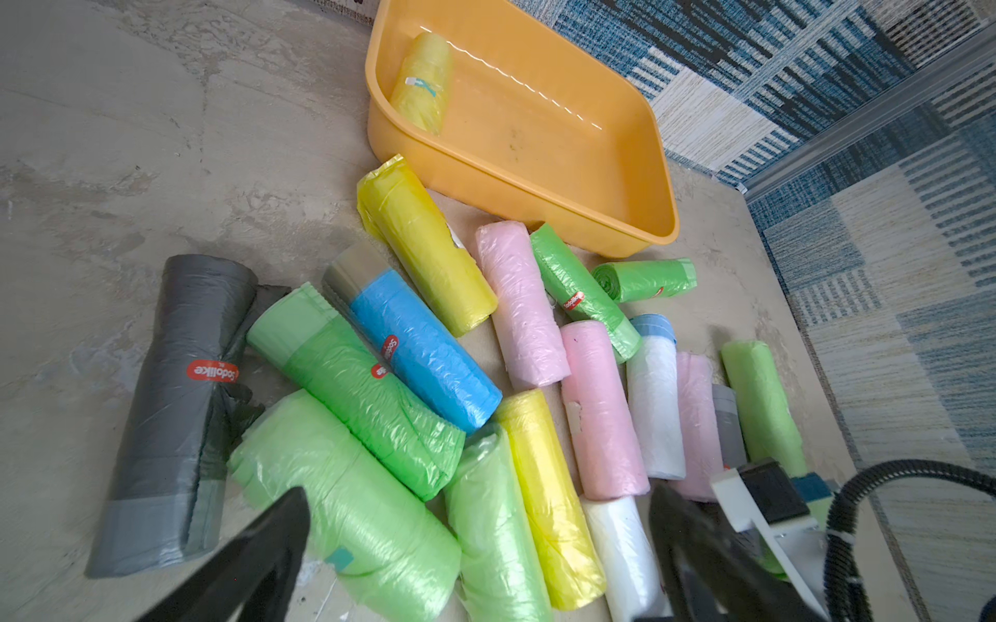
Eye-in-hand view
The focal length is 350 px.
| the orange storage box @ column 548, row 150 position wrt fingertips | 84 mm right, then 51 mm up, then 406 mm forward. |
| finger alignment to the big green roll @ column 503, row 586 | 13 mm right, then 141 mm down. |
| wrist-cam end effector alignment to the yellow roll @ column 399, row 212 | 61 mm left, then 26 mm up. |
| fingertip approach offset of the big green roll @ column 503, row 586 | 48 mm. |
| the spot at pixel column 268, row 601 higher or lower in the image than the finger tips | Lower. |
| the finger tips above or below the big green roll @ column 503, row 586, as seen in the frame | Above. |
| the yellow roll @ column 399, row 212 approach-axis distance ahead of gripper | 200 mm. |
